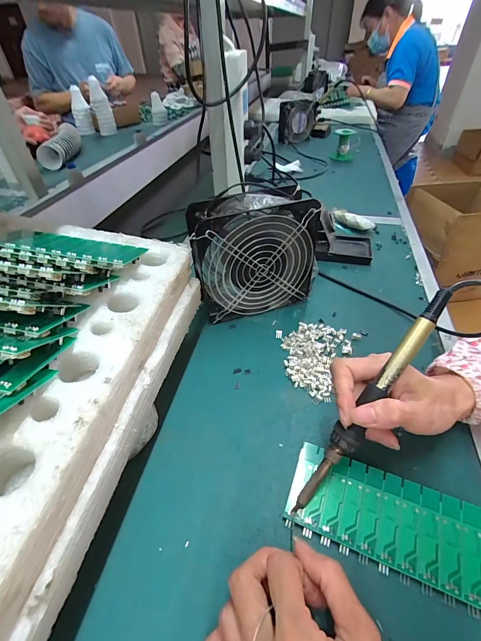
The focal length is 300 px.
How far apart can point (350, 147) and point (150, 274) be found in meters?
0.91

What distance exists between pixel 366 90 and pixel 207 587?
1.98 meters

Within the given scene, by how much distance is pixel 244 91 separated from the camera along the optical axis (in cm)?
50.6

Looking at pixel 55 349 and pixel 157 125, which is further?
pixel 157 125

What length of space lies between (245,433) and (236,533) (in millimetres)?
82

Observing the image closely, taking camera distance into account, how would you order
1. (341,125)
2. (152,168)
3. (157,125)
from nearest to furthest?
(152,168)
(341,125)
(157,125)

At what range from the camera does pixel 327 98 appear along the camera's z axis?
1.32 m

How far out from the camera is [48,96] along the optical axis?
1532 mm

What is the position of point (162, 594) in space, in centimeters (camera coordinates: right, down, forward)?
(-5.5, 19.4, 21.3)

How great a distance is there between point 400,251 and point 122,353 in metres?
0.50

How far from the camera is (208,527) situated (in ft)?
0.80

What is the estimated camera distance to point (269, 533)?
0.780 feet

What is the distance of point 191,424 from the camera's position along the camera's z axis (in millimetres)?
302

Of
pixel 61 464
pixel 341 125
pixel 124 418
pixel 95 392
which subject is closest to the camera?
pixel 61 464

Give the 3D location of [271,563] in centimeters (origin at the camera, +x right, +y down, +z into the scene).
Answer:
(1.9, 15.0, 18.7)

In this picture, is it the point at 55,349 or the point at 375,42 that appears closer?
the point at 55,349

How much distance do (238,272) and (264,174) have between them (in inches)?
21.43

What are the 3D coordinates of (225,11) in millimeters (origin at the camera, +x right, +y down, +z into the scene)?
(-25, -522, 511)

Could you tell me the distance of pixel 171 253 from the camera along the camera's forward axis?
1.043 ft

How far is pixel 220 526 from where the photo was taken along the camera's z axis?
9.57 inches

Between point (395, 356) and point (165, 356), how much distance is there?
190 millimetres

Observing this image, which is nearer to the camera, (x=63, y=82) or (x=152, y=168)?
(x=152, y=168)

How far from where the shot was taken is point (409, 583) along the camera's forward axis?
0.21m
